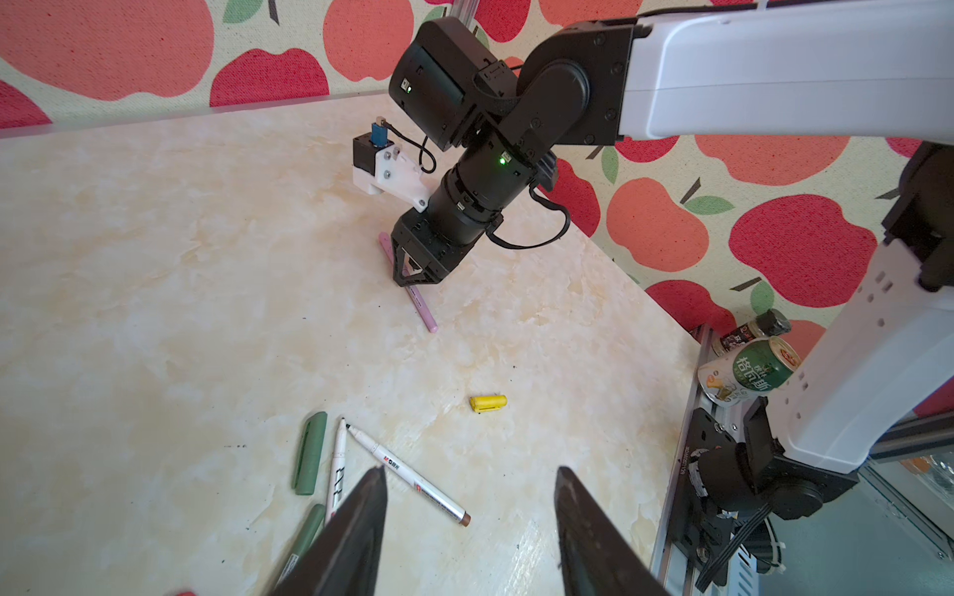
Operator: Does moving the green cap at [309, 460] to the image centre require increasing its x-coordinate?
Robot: Yes
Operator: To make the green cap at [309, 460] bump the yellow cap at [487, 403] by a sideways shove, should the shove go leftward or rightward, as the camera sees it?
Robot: Rightward
